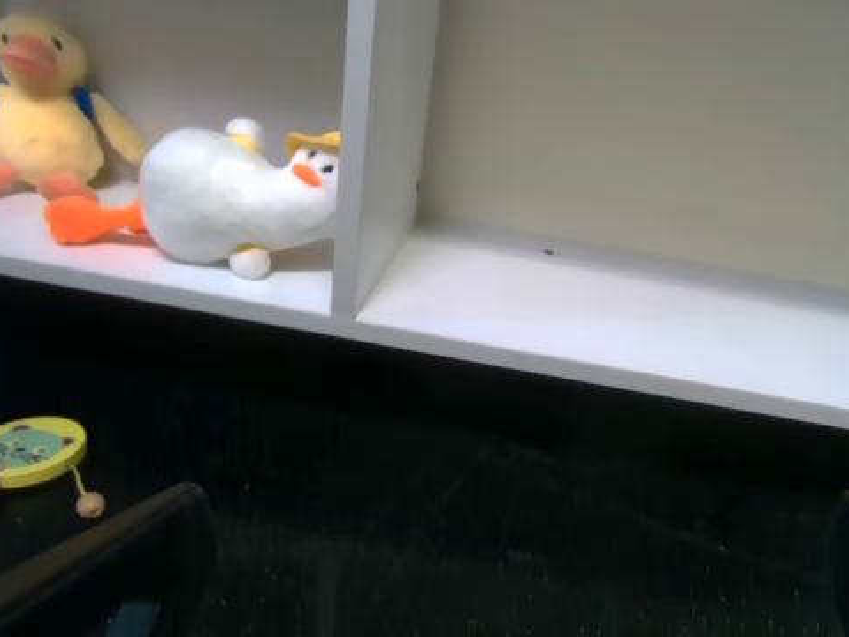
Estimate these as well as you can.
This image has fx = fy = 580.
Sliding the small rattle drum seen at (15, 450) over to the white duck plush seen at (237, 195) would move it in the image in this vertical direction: up.
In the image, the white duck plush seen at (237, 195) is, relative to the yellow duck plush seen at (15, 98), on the right.
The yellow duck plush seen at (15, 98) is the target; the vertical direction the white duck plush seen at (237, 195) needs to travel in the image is up.
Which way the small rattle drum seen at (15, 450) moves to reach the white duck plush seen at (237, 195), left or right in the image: right.
